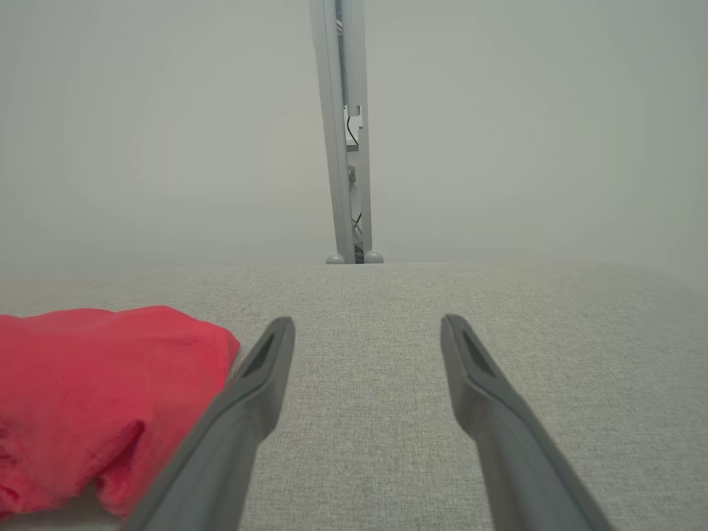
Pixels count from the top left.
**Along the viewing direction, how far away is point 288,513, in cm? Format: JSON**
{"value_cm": 16.8}

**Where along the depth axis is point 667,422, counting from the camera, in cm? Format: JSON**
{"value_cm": 20.4}

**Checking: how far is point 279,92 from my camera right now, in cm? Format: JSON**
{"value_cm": 61.1}

